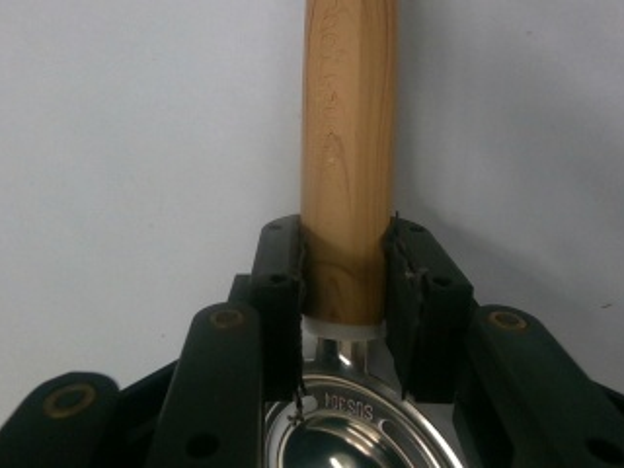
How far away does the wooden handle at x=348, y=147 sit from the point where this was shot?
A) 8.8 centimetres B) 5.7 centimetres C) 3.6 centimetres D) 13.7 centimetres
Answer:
A
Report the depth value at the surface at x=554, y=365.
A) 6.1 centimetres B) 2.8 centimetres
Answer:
A
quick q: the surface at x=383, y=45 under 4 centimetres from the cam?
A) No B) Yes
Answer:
A
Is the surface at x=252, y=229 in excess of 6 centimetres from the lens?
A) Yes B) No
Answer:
A
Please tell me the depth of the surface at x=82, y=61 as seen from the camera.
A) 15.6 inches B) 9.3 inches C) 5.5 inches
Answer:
C
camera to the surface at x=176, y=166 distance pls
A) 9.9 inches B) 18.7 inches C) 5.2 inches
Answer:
C
